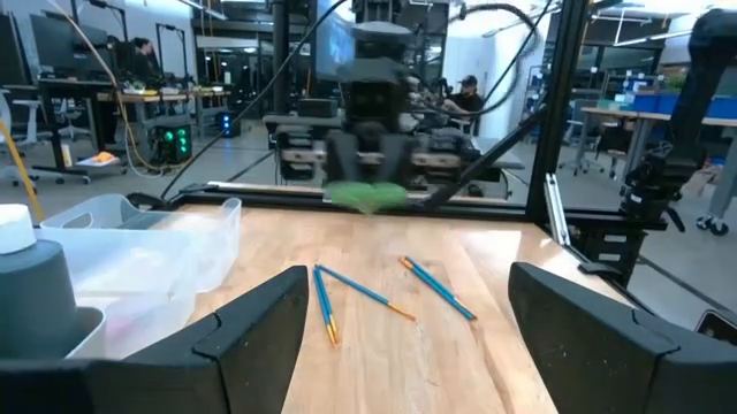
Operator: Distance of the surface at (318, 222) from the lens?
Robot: The depth is 0.70 m.
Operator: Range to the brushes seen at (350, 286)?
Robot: Approximately 0.49 m.
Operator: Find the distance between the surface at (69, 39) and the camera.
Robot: Somewhere near 3.62 m.
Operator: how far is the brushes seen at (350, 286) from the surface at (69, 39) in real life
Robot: I'd say 4.65 m.
